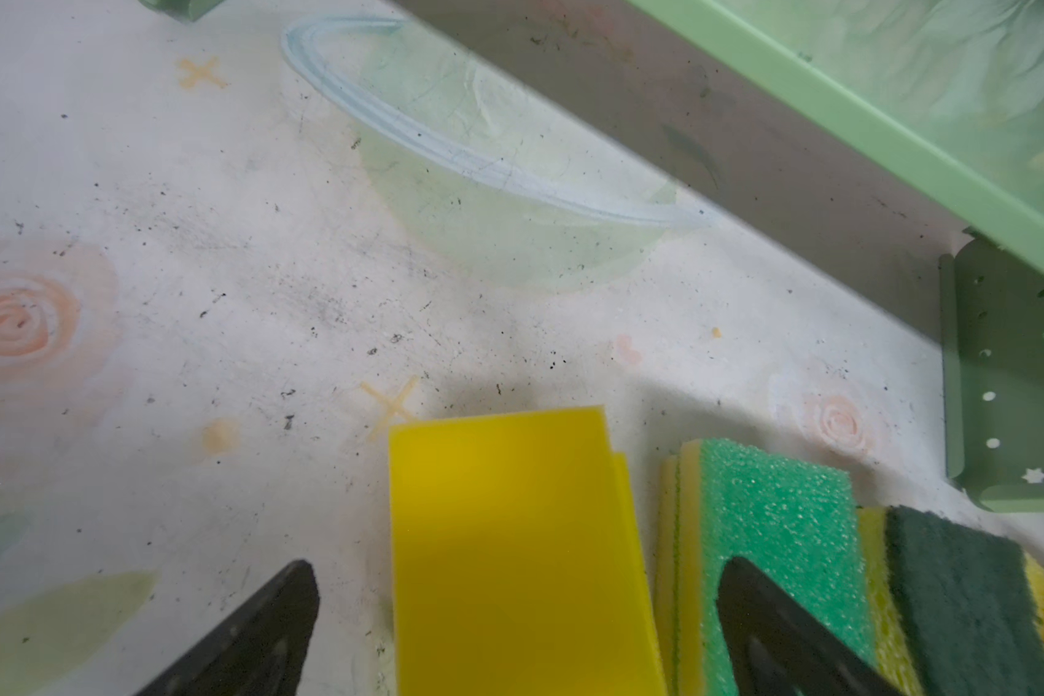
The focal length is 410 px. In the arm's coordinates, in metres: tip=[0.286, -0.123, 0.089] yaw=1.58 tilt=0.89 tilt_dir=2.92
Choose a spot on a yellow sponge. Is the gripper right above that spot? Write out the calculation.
Yellow sponge: pixel (521, 594)
Going straight down, the gripper lands at: (489, 577)
Gap right in the picture ~ 0.009 m
Gap up in the picture ~ -0.004 m
Picture right, in the arm's axes = (cos(yaw), sin(yaw)) = (cos(1.58), sin(1.58)) = (-0.009, 1.000)
Picture up, in the arm's axes = (-sin(yaw), cos(yaw)) = (-1.000, -0.009)
Move = gap right * picture right + gap up * picture up = 0.009 * (-0.009, 1.000) + (-0.004) * (-1.000, -0.009) = (0.004, 0.009) m
New position = tip + move = (0.286, -0.123) + (0.004, 0.009) = (0.290, -0.114) m
Length of the move = sqrt(0.004**2 + 0.009**2) = 0.010 m
Lined up (within 0.02 m)? 0.010 < 0.02, so yes
